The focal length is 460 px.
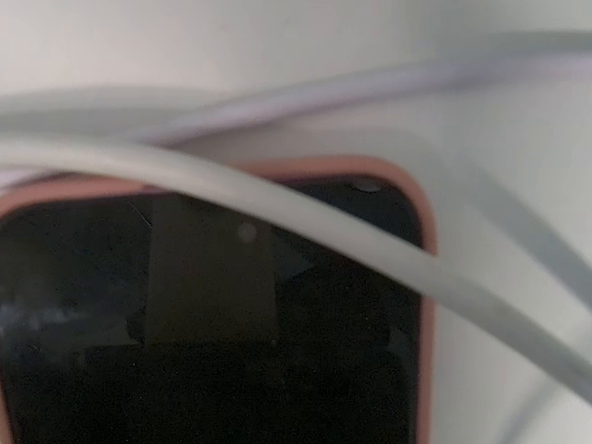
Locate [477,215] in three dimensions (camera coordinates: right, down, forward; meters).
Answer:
(0.031, 0.000, 0.087)

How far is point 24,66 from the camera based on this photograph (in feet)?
0.219

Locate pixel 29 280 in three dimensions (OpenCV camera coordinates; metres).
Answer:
(-0.041, 0.008, 0.064)

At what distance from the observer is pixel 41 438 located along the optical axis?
0.066 metres

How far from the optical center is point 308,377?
7.4 cm

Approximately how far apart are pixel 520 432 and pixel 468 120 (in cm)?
6.0

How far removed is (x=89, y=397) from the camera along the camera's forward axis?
0.067 meters

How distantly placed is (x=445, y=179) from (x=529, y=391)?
45 mm

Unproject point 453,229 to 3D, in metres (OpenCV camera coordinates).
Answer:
(0.027, 0.002, 0.087)

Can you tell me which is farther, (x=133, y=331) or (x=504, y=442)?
(x=504, y=442)

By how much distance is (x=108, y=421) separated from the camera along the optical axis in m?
0.068

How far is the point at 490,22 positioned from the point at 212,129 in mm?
47

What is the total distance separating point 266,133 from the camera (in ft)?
0.251

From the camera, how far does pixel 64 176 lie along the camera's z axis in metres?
0.069

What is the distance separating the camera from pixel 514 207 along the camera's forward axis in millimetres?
88

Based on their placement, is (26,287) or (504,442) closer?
(26,287)

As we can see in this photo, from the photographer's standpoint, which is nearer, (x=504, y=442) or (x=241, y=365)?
(x=241, y=365)

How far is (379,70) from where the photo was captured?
3.14 inches

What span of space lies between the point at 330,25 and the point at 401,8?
0.038 feet

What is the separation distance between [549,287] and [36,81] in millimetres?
95

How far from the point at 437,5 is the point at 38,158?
66 mm
